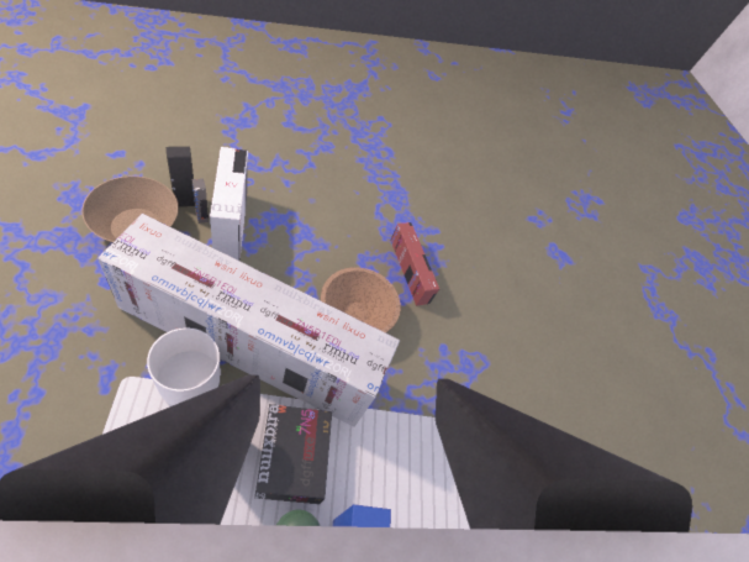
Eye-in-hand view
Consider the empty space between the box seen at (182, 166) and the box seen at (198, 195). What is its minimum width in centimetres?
1.0 cm
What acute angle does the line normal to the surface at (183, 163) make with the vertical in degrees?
89 deg
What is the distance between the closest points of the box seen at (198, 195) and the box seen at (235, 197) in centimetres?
1.1 cm
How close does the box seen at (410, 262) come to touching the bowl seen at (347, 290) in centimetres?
3.0 cm
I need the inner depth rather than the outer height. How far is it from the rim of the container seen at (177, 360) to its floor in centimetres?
4.3 cm
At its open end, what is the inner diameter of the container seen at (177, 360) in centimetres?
5.5 cm
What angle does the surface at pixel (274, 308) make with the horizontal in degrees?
0 deg
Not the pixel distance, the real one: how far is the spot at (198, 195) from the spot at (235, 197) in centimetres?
5.1 cm
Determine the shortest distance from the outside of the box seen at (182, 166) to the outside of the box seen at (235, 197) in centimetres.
2.6 cm
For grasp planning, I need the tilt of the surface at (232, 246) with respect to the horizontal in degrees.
90 deg
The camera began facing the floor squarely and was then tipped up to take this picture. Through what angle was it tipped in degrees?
36 deg
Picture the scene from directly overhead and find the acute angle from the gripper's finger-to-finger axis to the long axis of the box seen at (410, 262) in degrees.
73 deg
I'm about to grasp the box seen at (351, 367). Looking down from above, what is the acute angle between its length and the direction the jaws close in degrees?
23 deg
